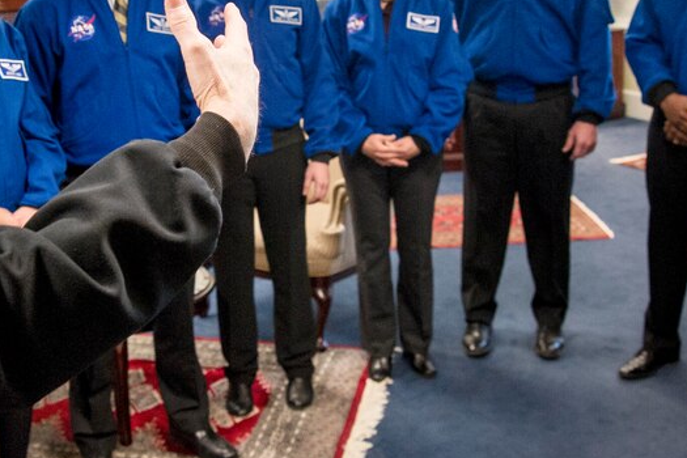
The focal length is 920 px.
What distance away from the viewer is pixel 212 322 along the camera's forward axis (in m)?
4.02

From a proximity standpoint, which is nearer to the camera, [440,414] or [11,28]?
[11,28]

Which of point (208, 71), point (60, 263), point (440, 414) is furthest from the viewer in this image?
point (440, 414)

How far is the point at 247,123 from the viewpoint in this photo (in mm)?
849

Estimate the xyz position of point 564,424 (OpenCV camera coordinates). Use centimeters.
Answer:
(69, 62, 312)

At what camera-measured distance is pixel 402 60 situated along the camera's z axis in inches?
129

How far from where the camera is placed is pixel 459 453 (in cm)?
295

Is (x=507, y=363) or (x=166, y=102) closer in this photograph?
(x=166, y=102)

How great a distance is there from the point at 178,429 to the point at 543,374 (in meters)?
1.35

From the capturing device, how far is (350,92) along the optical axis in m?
3.35

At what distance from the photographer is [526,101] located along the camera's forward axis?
136 inches

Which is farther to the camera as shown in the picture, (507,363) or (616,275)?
(616,275)

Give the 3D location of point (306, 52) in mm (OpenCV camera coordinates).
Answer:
(-124, -592, 3078)

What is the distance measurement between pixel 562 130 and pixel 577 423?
104 cm

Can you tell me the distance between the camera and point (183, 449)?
296 centimetres

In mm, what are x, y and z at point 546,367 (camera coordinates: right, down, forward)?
(724, 494, 3536)

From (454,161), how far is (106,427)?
3.75 metres

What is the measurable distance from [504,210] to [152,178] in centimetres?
302

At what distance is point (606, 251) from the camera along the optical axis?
4.80 metres

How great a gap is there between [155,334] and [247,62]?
204 cm

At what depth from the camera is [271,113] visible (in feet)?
9.84

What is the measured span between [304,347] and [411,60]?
1.07 meters

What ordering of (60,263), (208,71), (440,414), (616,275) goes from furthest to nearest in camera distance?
1. (616,275)
2. (440,414)
3. (208,71)
4. (60,263)
